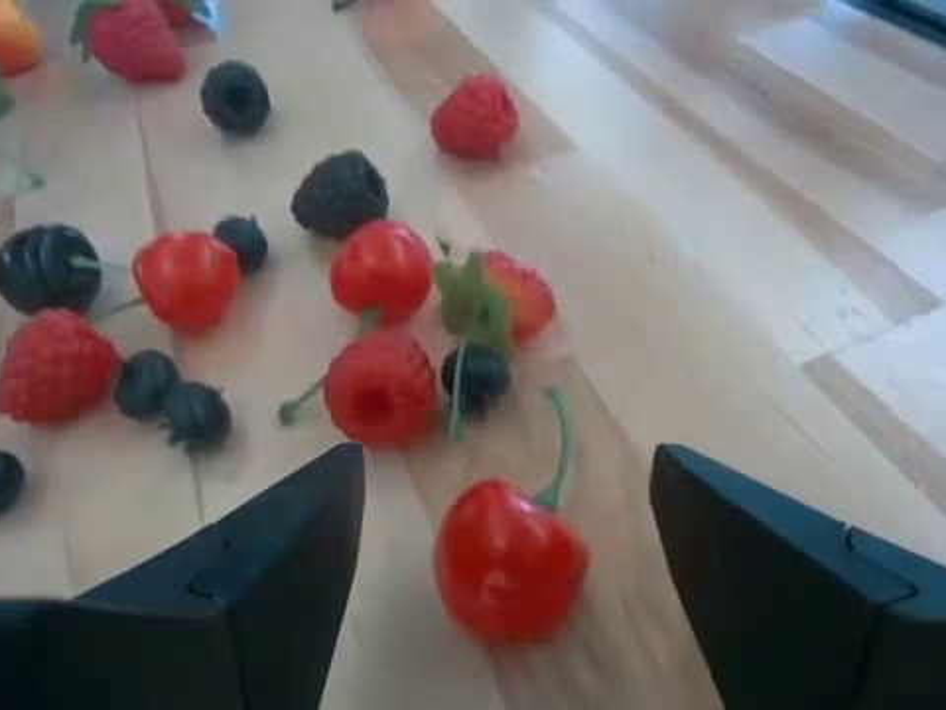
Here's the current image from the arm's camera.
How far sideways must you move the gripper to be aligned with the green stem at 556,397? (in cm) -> 1.1 cm to the right.
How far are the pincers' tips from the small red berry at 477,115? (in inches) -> 4.9 in from the fingertips.
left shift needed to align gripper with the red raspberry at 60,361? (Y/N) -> Y.
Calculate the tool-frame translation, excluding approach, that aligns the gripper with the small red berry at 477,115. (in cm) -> The alignment correction needed for the small red berry at 477,115 in gripper coordinates is 0.6 cm to the left and 6.0 cm up.
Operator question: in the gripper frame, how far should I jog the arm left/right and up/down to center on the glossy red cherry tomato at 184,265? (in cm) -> Move 7.8 cm to the left and 2.5 cm up.
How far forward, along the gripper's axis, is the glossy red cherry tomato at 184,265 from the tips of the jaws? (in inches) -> Something like 2.2 in.
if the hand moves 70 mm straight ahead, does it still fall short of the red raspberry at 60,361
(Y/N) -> N.
